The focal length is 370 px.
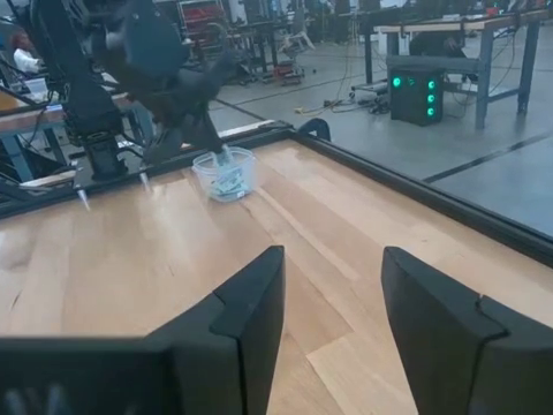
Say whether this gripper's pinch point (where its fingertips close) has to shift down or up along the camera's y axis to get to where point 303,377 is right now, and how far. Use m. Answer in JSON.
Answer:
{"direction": "down", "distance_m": 0.108}

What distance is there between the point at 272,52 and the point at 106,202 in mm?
4424

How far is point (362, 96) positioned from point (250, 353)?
4374 mm

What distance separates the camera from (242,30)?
14.635 ft

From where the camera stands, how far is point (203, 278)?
1.338 feet

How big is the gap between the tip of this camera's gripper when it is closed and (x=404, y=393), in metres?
0.192

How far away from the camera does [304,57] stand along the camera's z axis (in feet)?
15.416

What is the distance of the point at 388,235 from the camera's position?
16.58 inches

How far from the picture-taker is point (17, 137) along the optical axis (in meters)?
1.681

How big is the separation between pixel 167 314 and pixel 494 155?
2.717 meters

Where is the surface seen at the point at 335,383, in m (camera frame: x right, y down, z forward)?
(0.043, 0.127, 0.267)

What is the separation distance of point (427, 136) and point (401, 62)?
84.3 cm

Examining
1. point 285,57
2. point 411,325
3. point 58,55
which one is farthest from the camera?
point 285,57

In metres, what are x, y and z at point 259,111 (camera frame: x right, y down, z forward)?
(-0.168, -1.013, 3.936)

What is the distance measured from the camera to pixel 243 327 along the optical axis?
62 mm

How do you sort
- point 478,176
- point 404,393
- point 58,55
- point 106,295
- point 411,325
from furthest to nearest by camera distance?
1. point 478,176
2. point 58,55
3. point 106,295
4. point 404,393
5. point 411,325

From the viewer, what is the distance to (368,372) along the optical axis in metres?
0.270

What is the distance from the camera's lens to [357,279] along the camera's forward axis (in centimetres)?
36.5

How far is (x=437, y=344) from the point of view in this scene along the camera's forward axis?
0.070m

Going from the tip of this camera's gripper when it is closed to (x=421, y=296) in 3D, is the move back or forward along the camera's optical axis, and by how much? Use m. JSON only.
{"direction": "back", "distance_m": 0.032}

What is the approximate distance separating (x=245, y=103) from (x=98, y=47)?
12.788ft

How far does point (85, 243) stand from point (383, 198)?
0.413 meters

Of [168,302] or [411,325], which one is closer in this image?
[411,325]

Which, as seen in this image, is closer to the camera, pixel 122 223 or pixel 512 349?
pixel 512 349

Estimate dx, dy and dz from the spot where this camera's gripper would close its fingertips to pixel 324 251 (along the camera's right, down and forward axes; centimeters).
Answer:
(3.7, 3.2, 30.6)

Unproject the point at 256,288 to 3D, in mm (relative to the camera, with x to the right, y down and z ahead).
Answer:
(-4, 17, 77)

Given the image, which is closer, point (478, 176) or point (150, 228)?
point (150, 228)
